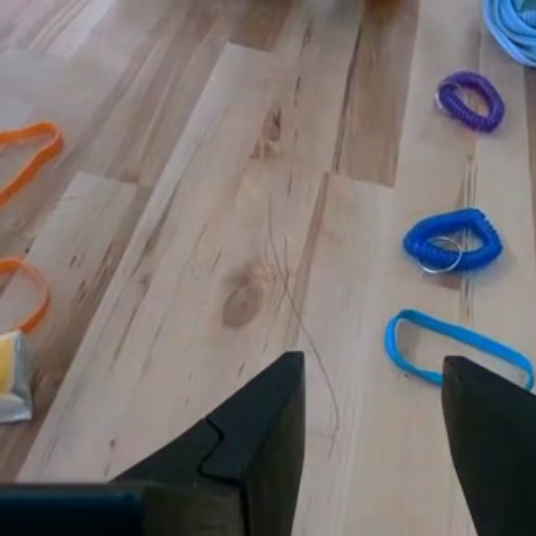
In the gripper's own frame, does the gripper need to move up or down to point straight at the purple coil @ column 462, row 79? Up
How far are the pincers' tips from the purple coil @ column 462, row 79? Around 33.2 cm
